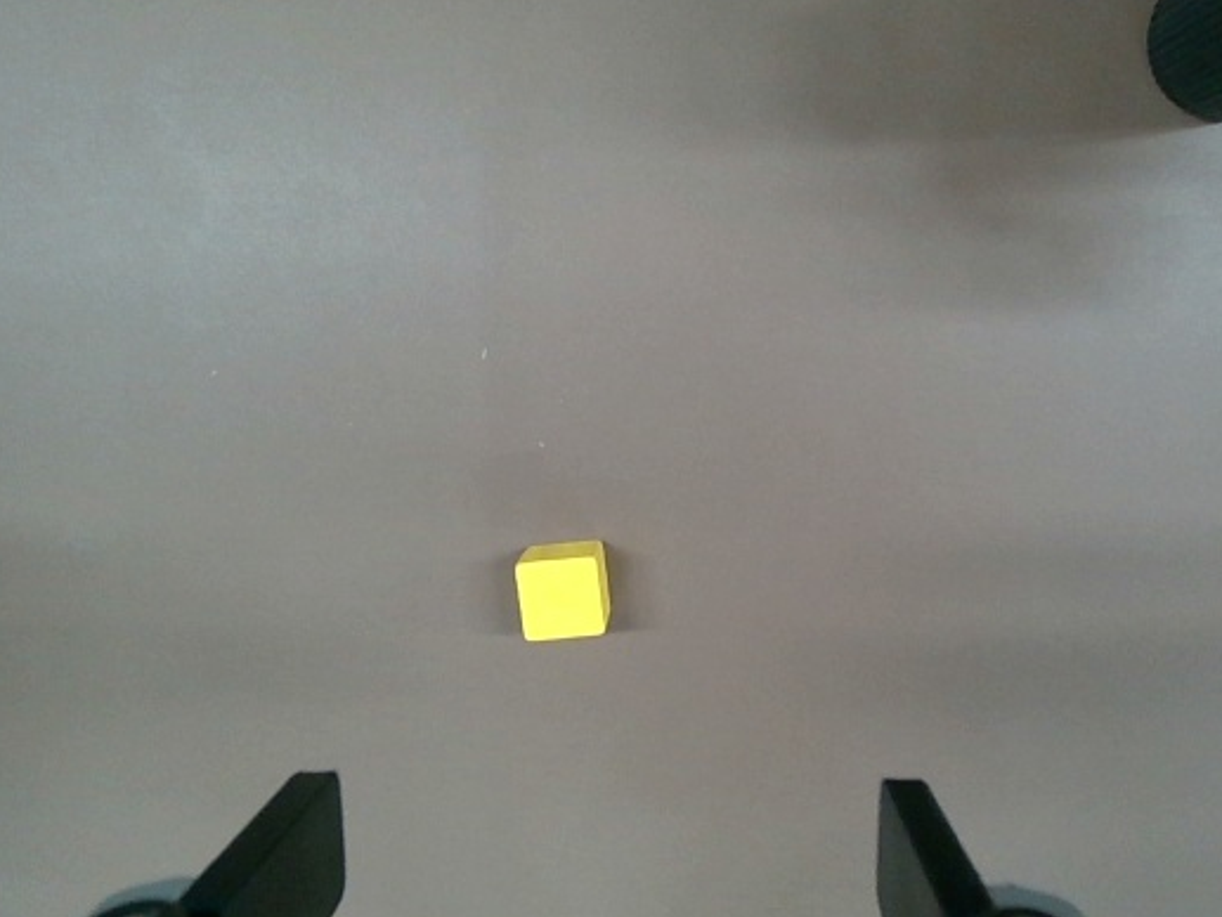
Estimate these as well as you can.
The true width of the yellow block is 53 mm.
